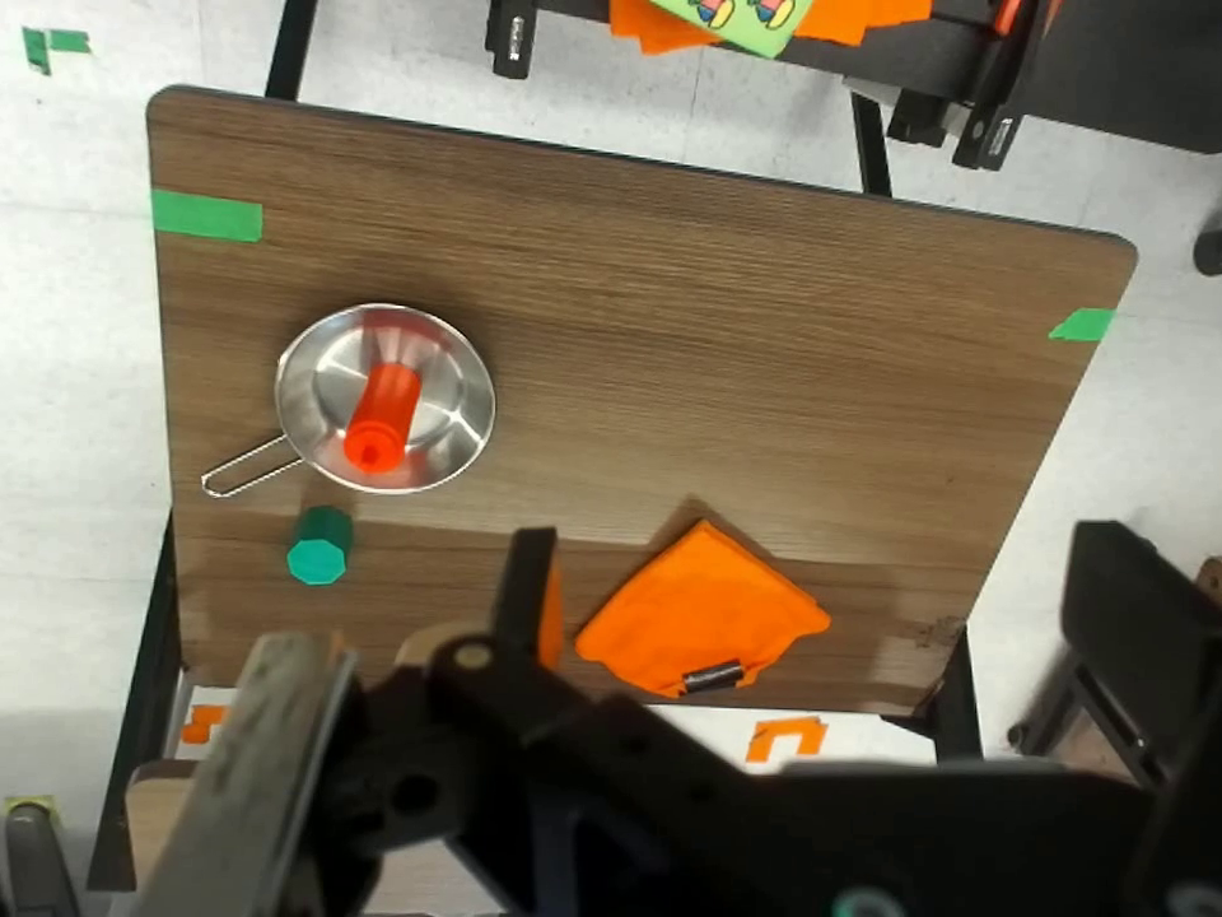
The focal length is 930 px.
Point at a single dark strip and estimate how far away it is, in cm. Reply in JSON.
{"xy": [714, 678], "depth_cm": 79.0}
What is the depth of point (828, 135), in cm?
125.7
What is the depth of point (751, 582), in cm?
73.0
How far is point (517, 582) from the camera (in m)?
0.137
